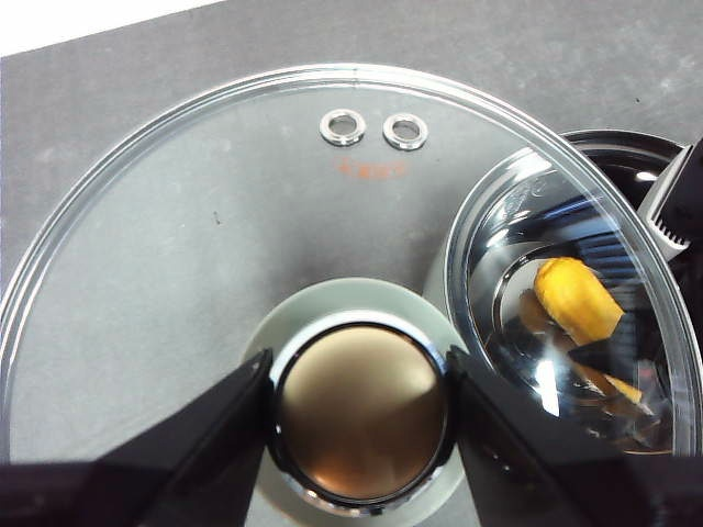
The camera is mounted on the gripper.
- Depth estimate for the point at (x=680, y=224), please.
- 29.5cm
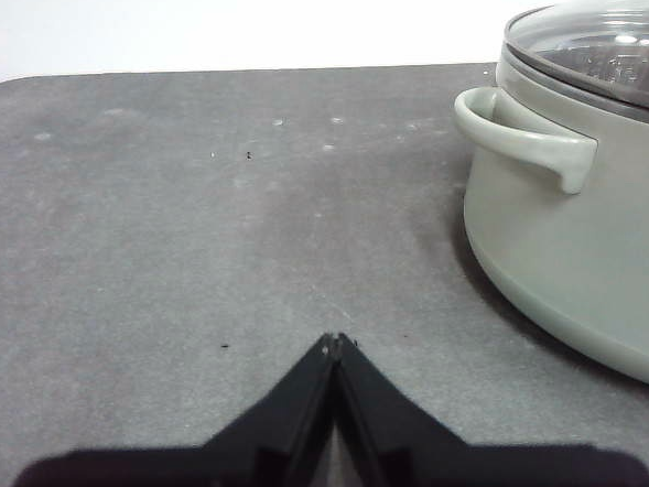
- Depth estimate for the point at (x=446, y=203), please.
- 39.8cm
